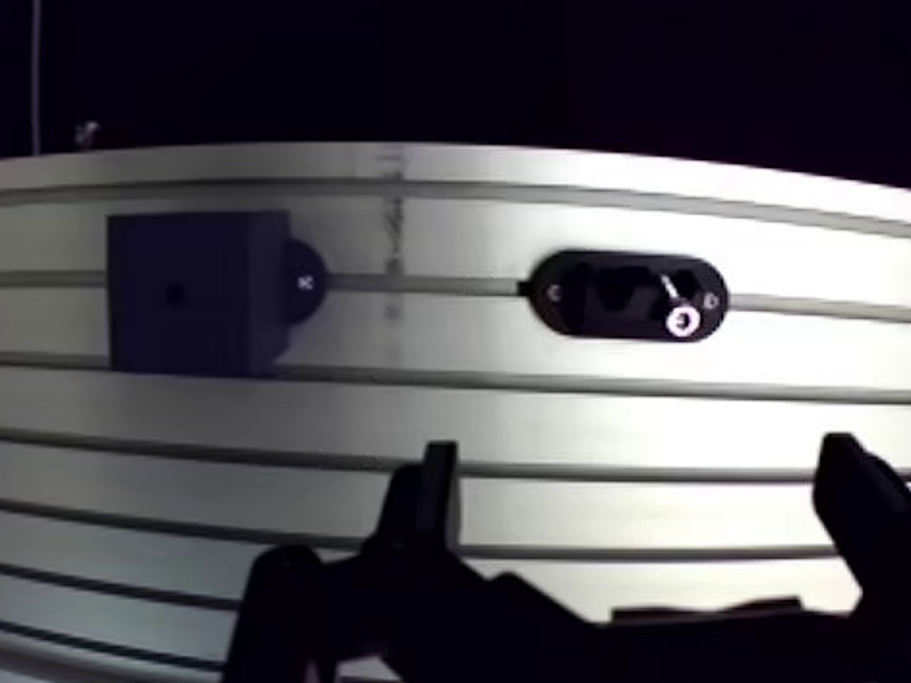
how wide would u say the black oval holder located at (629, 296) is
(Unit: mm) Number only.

45

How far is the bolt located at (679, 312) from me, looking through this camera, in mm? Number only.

343

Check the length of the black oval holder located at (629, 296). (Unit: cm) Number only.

10.9

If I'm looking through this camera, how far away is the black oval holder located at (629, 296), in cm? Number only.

35.4

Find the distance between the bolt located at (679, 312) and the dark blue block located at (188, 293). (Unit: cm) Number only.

22.7

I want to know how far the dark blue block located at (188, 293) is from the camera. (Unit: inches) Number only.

12.3

